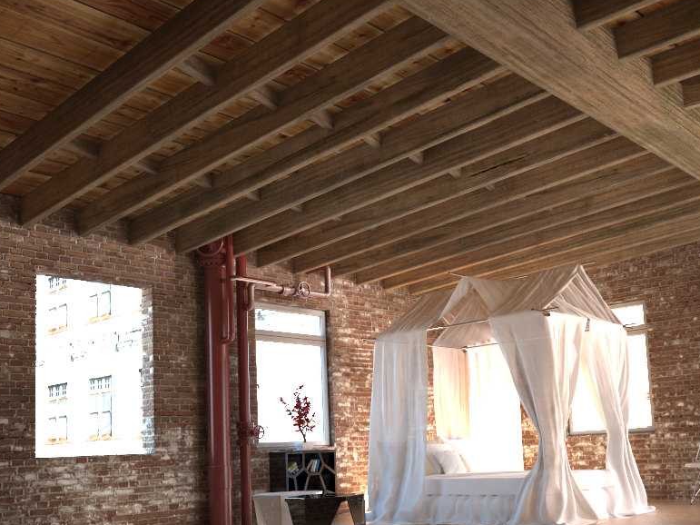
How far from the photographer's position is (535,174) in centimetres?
803

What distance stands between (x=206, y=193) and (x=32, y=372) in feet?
7.75

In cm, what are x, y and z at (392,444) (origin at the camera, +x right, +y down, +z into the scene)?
(48, 202, 874)

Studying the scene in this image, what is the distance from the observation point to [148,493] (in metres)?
8.17

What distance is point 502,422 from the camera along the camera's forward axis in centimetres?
995

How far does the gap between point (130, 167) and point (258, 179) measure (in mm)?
1173

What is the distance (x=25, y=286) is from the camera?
25.3 ft

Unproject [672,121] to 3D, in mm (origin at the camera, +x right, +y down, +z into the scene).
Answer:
(2447, -1064, 6247)

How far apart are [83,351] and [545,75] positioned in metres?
28.5

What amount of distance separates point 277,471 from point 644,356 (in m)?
5.17

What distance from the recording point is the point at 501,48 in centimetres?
487

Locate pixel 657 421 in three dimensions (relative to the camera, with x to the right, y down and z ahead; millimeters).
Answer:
(4057, 2084, 10309)

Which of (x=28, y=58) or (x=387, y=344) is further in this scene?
(x=387, y=344)

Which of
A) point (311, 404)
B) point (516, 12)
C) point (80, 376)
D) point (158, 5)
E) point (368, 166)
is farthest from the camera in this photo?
point (80, 376)

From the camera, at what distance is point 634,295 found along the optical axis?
1084 cm

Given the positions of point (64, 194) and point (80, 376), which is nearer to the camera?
point (64, 194)

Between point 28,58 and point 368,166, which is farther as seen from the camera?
point 368,166

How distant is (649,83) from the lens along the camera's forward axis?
19.8 feet

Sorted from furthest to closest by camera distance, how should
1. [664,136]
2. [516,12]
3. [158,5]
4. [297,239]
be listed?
[297,239]
[664,136]
[158,5]
[516,12]

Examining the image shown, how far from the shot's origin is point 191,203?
794 centimetres

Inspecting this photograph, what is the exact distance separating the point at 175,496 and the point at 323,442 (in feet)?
7.82

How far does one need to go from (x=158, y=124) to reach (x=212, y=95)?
682 millimetres

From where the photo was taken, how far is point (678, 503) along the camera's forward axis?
9.46 metres
